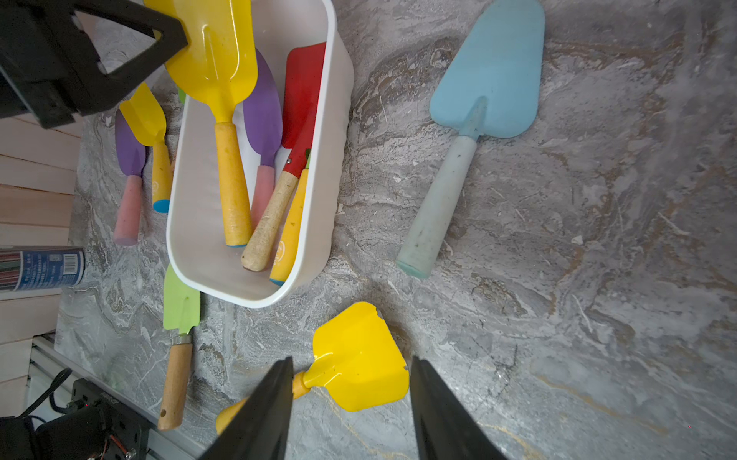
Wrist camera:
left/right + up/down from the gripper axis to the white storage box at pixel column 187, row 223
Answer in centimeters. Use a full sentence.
The in-plane displacement from the gripper axis to the white storage box at pixel column 187, row 223 amounts to 17.0 cm left and 2.6 cm down.
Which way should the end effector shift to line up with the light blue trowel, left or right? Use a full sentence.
Relative to the end effector, the light blue trowel falls on the right.
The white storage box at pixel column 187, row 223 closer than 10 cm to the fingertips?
No.
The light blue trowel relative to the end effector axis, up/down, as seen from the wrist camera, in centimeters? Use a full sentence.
On the wrist cam picture, the light blue trowel is away from where the fingers aim, vertically, by 9.4 cm up.
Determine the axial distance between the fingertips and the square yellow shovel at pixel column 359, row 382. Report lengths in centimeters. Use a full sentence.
The forward offset of the square yellow shovel from the gripper's fingertips along the approach axis is 7.9 cm.
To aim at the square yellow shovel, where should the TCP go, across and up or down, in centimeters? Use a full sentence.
Aiming the tool tip at the square yellow shovel without moving forward requires 0.4 cm right and 12.1 cm down.
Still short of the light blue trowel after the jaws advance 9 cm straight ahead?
Yes.
